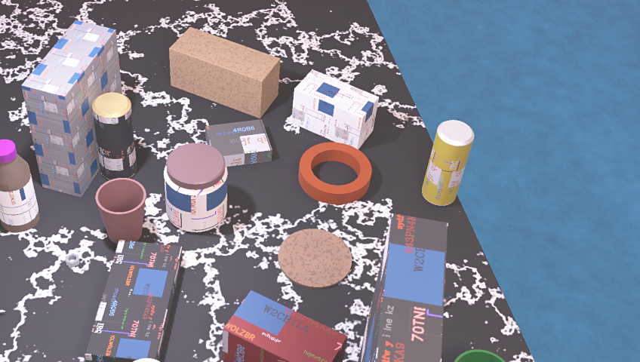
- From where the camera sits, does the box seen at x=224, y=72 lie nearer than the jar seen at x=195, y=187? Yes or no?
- No
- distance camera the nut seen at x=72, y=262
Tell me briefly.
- Its depth is about 114.2 centimeters.
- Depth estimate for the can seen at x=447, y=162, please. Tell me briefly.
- That's 121.9 centimeters.
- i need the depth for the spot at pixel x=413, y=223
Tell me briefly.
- The depth is 85.4 centimeters.
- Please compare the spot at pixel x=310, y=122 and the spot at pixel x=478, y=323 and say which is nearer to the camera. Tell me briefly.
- That's the spot at pixel x=478, y=323.
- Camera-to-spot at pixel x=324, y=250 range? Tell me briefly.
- Around 120.3 centimeters.
